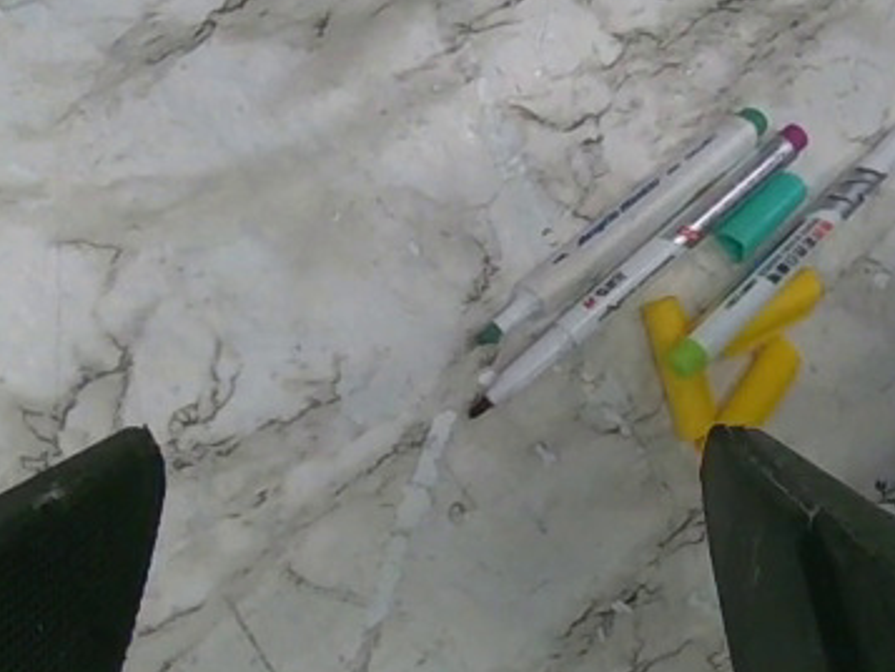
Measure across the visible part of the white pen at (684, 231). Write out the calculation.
Physical size ≈ 13.4 cm
Edge pixels: (470, 415), (801, 131)
Size in pixels = √((801 - 470)² + (415 - 131)²) = 436 px
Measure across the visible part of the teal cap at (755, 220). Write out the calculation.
Physical size ≈ 3.3 cm
Edge pixels: (723, 250), (801, 179)
Size in pixels = √((801 - 723)² + (250 - 179)²) = 105 px
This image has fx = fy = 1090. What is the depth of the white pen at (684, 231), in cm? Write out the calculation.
Distance from the camera = focal length · physical size / size in pixels = 1090 · 13.4 / 436 = 33.5 cm
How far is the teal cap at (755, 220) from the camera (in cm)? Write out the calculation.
Distance from the camera = focal length · physical size / size in pixels = 1090 · 3.3 / 105 = 34.3 cm
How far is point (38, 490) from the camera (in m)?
0.114
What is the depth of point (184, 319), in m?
0.288
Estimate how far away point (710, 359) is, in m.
0.309
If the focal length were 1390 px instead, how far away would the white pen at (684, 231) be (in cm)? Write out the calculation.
Distance from the camera = focal length · physical size / size in pixels = 1390 · 13.4 / 436 = 42.7 cm
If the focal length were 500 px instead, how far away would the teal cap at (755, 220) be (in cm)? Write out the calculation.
Distance from the camera = focal length · physical size / size in pixels = 500 · 3.3 / 105 = 15.7 cm
